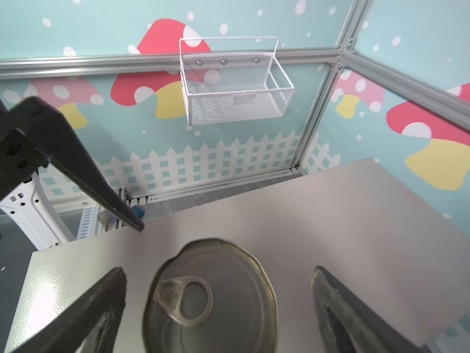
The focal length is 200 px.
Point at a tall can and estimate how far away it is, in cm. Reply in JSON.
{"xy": [211, 303], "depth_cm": 11.0}
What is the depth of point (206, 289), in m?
0.114
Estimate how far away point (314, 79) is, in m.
0.652
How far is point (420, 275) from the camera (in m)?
0.229
